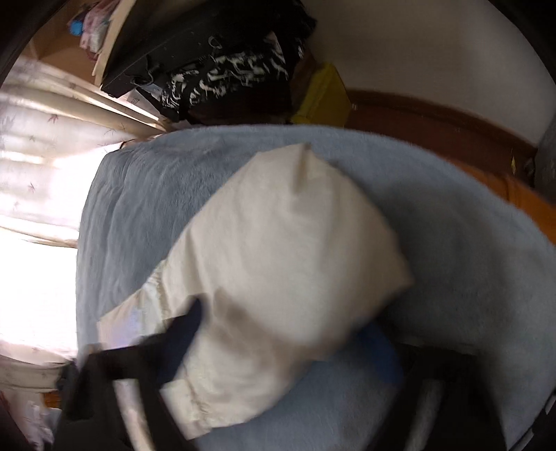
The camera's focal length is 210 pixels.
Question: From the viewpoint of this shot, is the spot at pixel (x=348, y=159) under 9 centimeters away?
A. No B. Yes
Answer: A.

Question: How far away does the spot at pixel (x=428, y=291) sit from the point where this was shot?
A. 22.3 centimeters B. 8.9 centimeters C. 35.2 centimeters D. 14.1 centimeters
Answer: B.

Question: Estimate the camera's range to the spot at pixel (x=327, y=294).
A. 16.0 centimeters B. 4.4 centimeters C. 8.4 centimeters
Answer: C.

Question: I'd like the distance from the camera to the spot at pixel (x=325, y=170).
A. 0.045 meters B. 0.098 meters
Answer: B.

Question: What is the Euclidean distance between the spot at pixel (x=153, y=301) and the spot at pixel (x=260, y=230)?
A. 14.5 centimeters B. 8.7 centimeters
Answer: A.

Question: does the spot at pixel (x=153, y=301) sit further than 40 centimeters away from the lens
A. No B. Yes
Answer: A.

